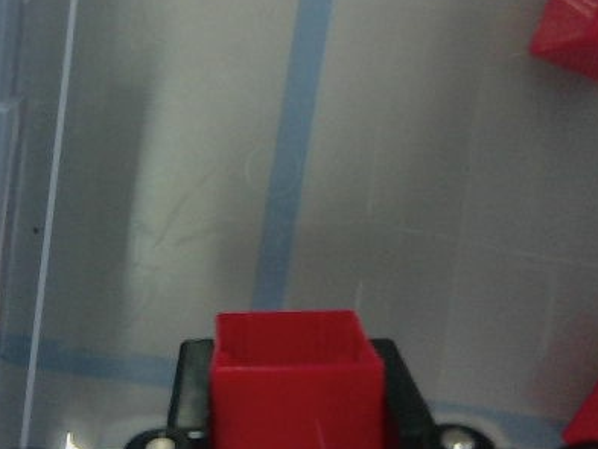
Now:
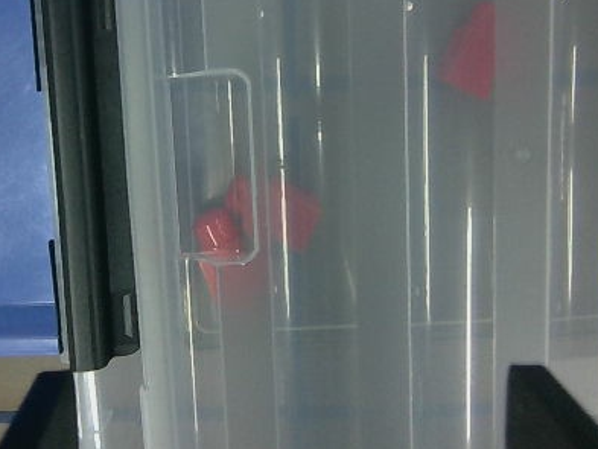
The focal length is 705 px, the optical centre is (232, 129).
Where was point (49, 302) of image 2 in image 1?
out of view
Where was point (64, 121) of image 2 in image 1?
out of view
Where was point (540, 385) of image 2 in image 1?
on the gripper
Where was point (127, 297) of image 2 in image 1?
out of view
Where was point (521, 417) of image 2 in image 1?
on the gripper
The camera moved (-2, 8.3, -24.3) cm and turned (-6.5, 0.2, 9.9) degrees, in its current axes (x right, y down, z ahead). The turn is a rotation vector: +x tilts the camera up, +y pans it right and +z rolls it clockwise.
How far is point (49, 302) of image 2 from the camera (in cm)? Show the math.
Same point in image 1: out of view, so can't triangulate
Estimated depth ~ 49.0 cm
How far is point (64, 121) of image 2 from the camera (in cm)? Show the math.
Same point in image 1: out of view, so can't triangulate
Estimated depth ~ 29.5 cm
